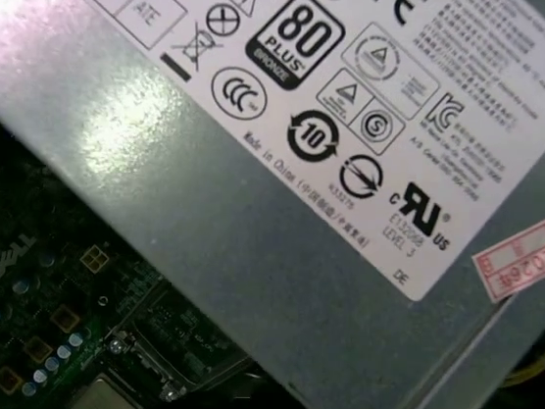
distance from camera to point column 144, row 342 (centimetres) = 18
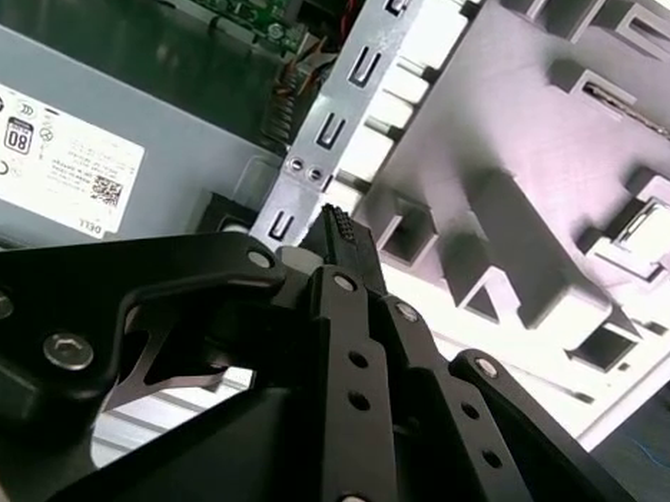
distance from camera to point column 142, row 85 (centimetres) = 19
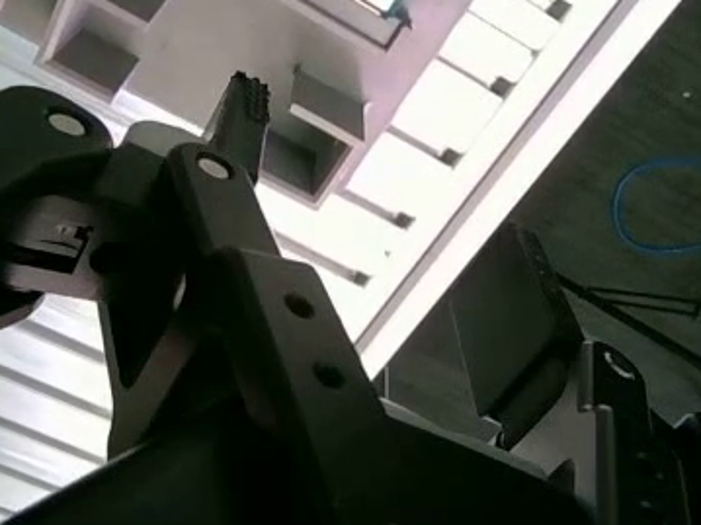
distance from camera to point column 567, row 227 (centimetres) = 138
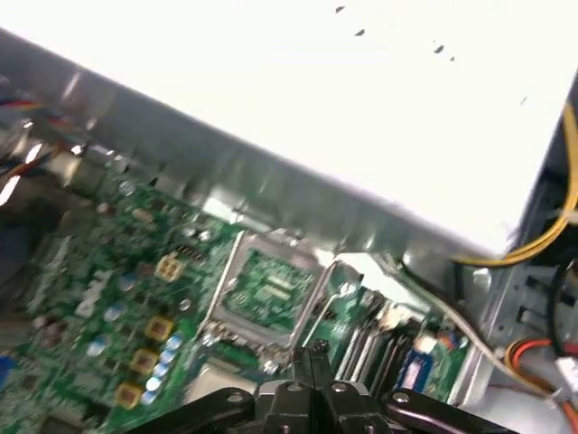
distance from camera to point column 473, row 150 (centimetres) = 6
